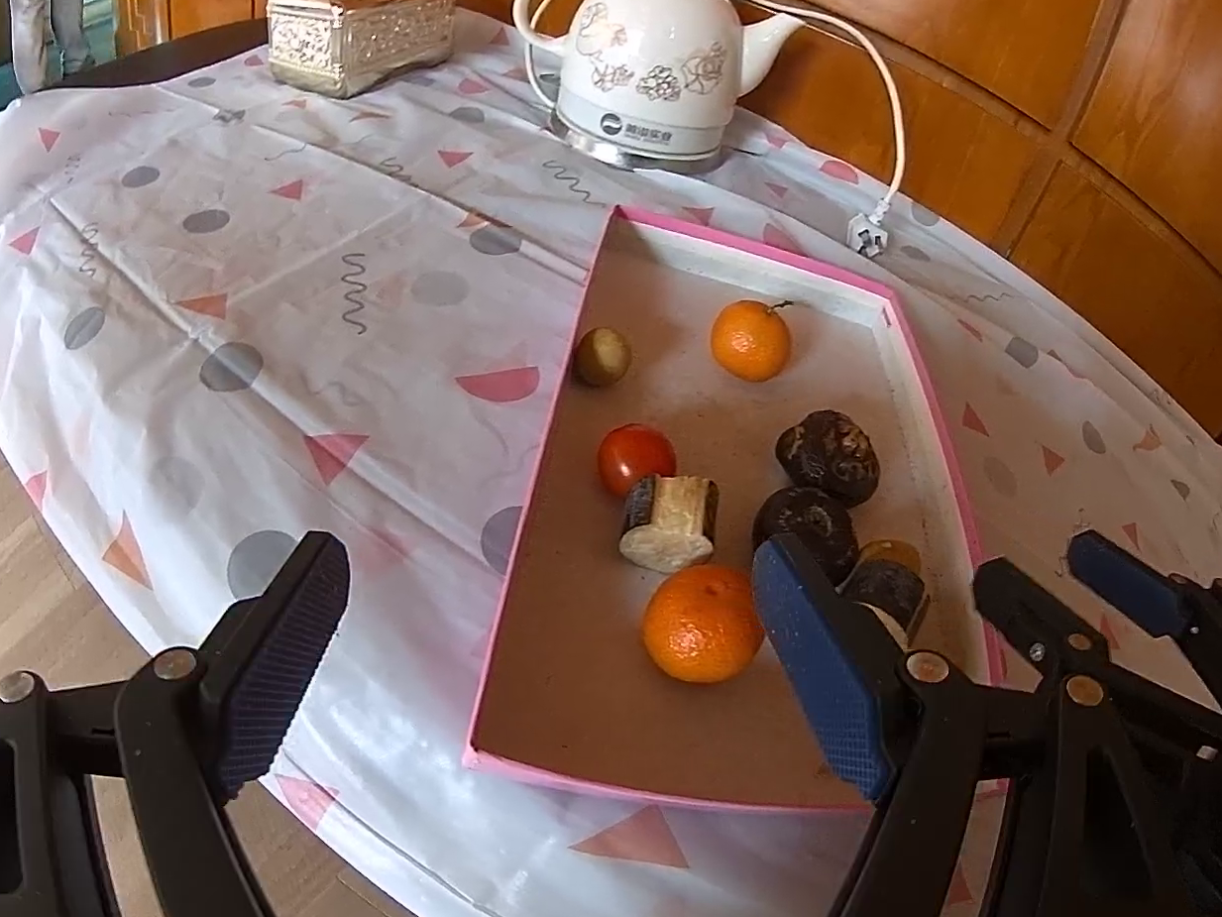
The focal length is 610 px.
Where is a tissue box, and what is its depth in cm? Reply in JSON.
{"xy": [362, 29], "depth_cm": 46.1}
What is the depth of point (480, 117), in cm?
48.0
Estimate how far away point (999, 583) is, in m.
0.130
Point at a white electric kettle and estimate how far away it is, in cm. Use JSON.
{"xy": [654, 63], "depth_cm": 39.9}
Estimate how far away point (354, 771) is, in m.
0.154
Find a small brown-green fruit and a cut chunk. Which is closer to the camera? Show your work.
Small brown-green fruit: at (602, 356), depth: about 25.4 cm
Cut chunk: at (671, 519), depth: about 19.1 cm
Compare the depths: 19.1 < 25.4
Answer: cut chunk
